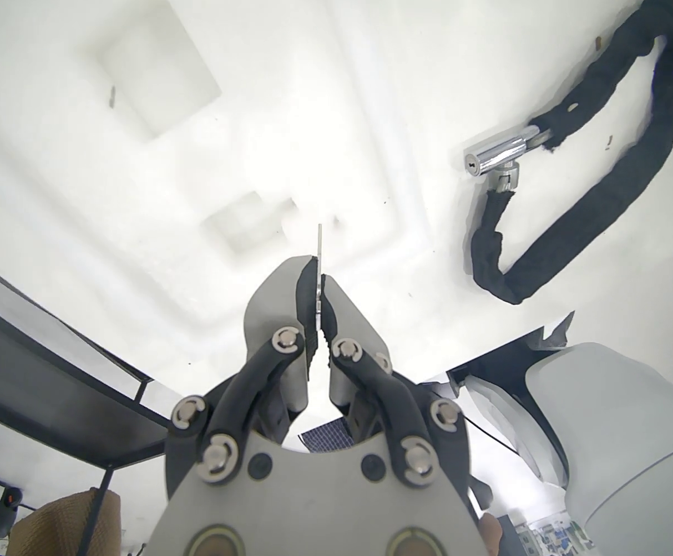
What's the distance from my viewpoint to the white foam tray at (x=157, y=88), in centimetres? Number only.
11
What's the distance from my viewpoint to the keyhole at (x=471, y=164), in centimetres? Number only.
20
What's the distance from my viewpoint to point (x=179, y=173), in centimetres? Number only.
13
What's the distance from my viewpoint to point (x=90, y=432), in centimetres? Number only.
63
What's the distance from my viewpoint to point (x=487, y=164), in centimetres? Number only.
19
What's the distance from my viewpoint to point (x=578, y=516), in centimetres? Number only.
34
